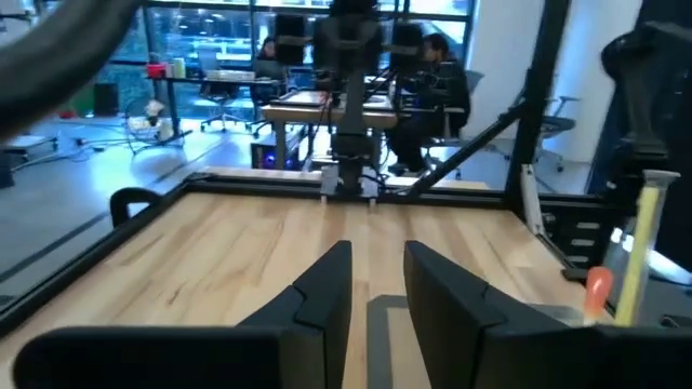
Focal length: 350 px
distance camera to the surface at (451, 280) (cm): 7.7
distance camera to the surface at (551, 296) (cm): 49.9
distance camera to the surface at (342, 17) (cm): 43.7
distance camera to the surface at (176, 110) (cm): 402.8
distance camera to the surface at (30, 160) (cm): 334.7
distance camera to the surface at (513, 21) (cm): 370.3
